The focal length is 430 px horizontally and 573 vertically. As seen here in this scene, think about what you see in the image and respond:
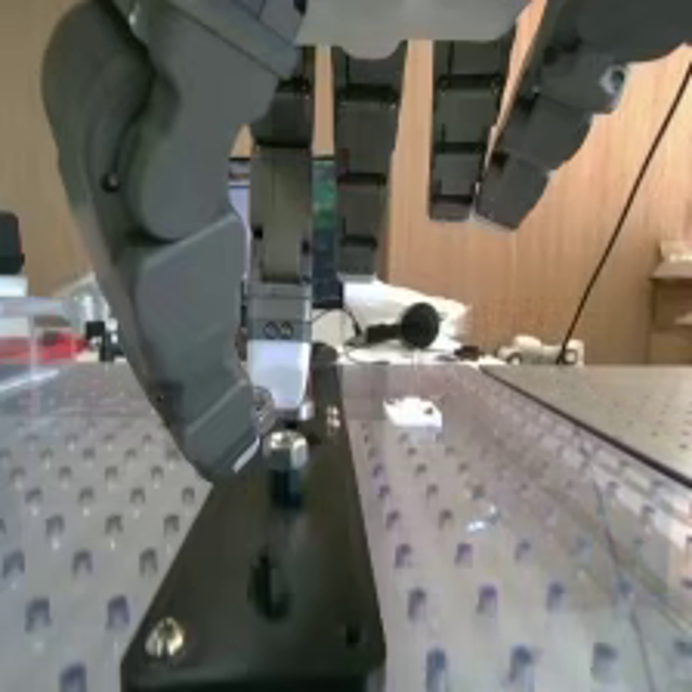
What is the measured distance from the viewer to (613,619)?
0.447ft

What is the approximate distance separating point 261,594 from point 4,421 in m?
0.288

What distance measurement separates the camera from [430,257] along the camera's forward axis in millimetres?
2736

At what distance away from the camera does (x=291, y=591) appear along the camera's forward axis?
0.134 metres

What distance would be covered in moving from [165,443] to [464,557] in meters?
0.198

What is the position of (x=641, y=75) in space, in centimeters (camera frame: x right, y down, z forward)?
(199.7, -139.3, 288.5)

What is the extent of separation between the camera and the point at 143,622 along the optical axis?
119 millimetres

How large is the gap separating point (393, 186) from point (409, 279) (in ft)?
1.490

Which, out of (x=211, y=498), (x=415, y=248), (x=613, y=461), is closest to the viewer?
(x=211, y=498)

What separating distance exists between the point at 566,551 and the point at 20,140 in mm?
3456

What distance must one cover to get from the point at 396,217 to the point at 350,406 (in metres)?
2.444

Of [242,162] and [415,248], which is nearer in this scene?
[242,162]

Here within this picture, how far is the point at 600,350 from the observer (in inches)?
116.75

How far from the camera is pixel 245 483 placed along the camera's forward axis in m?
0.201

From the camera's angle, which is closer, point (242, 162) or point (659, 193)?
point (242, 162)

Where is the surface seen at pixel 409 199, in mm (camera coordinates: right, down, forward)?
(376, -700, 2707)

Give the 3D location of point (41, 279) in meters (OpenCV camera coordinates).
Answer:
(-1.974, -0.314, 2.683)

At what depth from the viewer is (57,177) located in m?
2.679

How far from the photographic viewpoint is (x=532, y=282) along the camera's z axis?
2866mm

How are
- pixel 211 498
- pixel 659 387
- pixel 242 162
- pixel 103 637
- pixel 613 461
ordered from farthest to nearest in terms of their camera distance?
pixel 242 162, pixel 659 387, pixel 613 461, pixel 211 498, pixel 103 637

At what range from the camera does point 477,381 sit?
18.09 inches

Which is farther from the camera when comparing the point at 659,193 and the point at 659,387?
the point at 659,193

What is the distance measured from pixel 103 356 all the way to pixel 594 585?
3.215 ft
